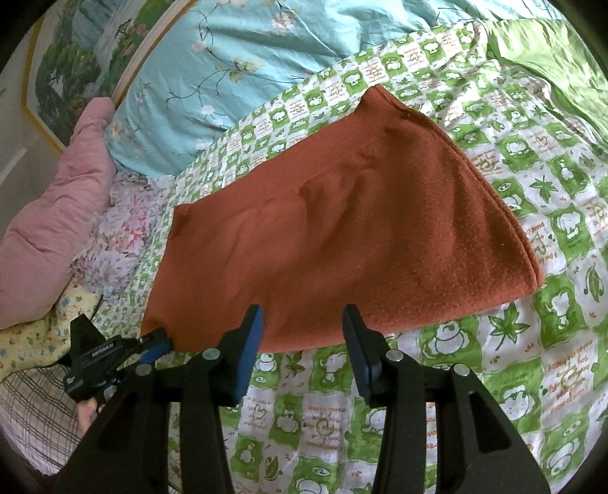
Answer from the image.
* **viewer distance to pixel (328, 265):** 20.1 cm
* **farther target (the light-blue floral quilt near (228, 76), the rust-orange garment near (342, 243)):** The light-blue floral quilt
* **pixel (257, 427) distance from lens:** 16.3 cm
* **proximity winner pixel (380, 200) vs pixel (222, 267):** Pixel (380, 200)
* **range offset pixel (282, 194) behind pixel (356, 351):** 23.5 cm
